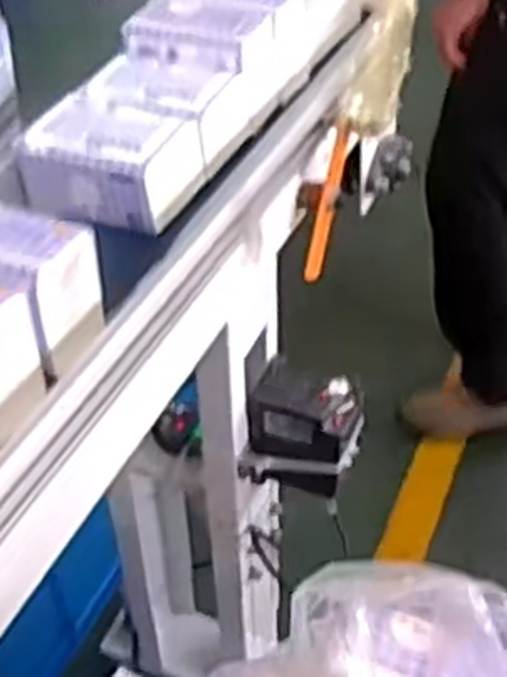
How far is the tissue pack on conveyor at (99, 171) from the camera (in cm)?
80.8
